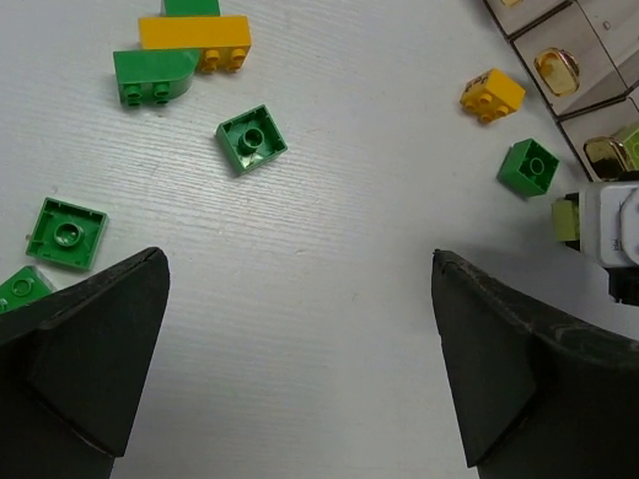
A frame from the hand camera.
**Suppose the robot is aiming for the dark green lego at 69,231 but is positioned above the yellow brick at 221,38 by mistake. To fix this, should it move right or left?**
Left

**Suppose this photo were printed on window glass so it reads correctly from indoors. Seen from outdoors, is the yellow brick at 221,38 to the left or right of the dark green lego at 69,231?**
Left

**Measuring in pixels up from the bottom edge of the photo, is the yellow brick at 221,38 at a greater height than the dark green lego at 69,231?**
Yes

